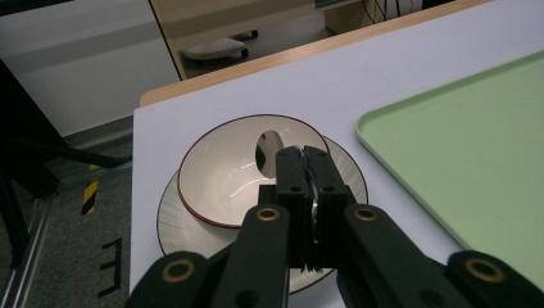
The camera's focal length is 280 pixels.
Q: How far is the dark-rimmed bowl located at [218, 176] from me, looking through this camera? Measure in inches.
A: 9.5
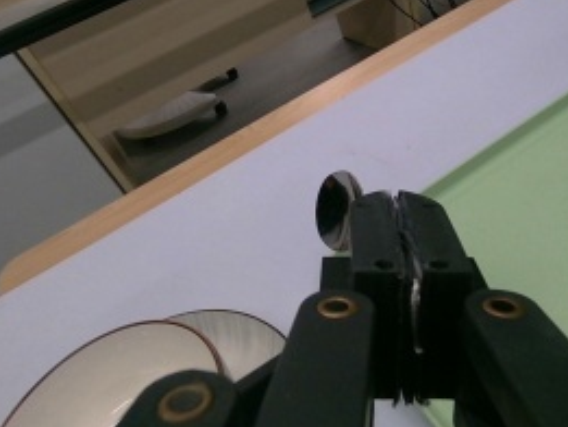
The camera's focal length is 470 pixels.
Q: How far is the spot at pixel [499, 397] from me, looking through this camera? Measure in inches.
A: 2.3
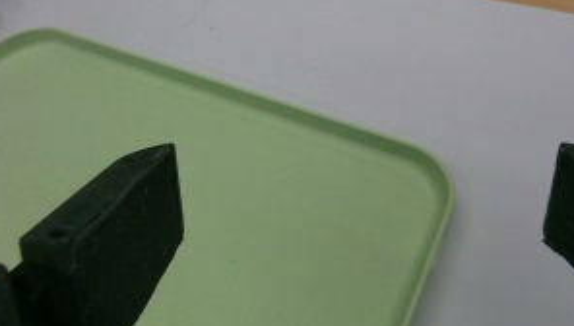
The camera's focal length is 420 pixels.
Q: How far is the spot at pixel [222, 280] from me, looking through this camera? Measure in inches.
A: 8.3
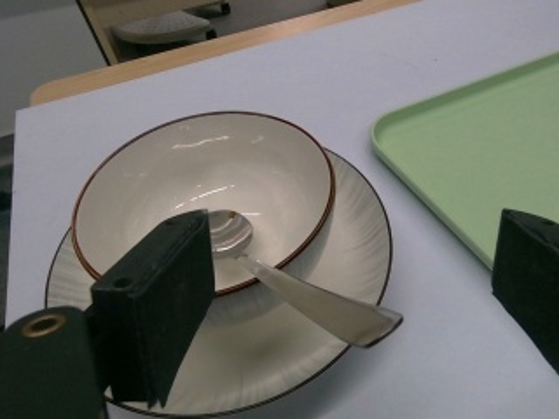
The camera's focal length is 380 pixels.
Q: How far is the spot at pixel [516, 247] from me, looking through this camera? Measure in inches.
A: 3.3
